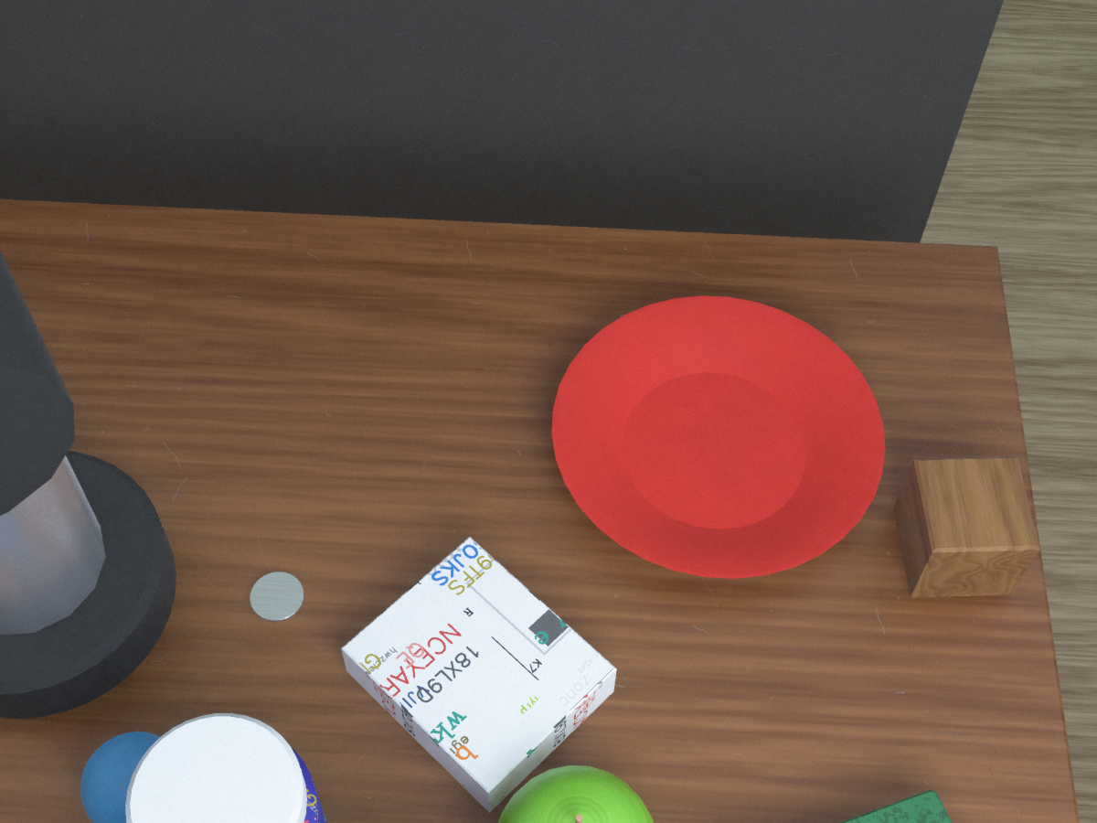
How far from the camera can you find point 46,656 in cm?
63.4

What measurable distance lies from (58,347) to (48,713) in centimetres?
19.9

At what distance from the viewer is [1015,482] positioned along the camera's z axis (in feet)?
2.206

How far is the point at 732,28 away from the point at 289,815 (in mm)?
556

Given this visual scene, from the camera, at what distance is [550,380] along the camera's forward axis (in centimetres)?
75.5

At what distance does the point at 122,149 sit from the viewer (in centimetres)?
99.9

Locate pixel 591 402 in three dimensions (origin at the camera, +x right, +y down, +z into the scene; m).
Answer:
(0.021, -0.004, 0.732)

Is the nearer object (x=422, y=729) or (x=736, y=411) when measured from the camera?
(x=422, y=729)

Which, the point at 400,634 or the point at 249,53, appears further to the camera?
the point at 249,53

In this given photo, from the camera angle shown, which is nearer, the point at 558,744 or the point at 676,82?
the point at 558,744

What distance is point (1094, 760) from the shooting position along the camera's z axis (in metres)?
1.329

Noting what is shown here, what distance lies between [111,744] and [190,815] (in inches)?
4.65

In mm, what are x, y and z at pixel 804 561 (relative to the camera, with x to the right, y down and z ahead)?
(114, 67, 678)

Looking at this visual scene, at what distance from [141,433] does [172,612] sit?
0.099 metres

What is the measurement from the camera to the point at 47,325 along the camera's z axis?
2.523 ft

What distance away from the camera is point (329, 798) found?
25.13 inches

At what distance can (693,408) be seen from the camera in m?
0.743
